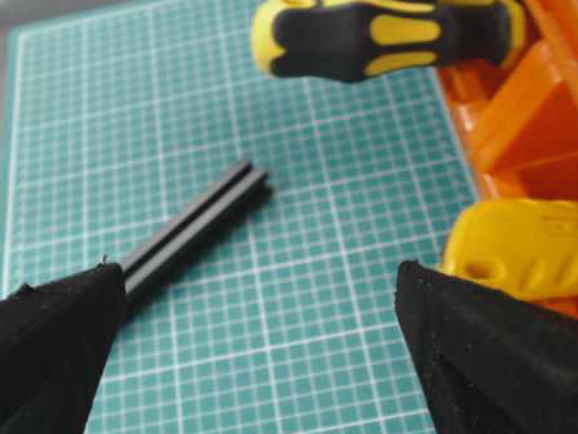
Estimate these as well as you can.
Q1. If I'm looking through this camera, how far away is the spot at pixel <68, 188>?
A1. 19.3in

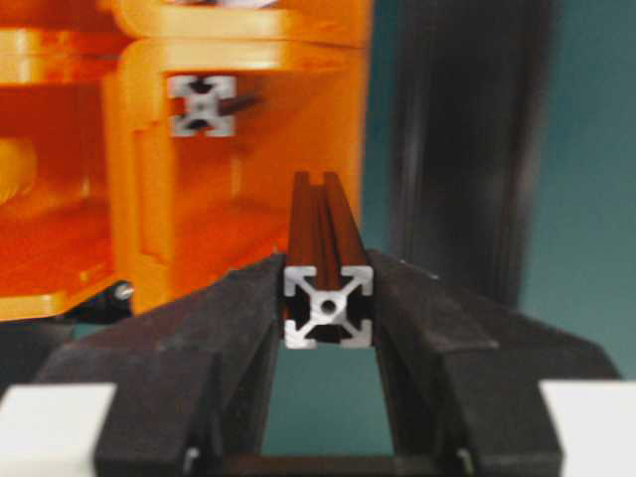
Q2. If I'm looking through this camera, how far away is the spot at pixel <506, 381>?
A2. 3.1in

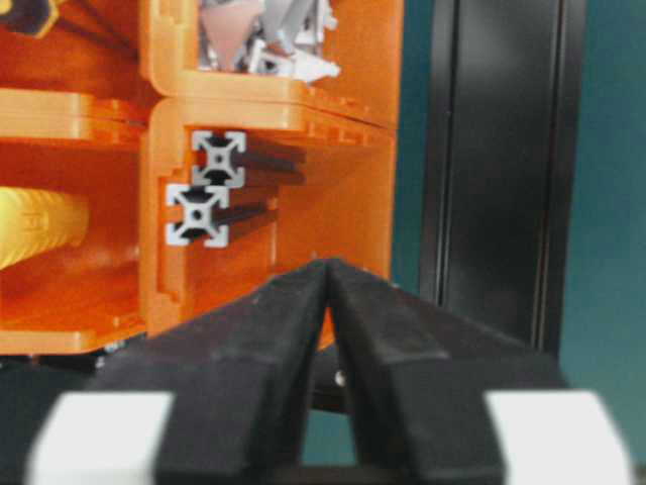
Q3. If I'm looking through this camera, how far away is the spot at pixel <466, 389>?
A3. 3.1in

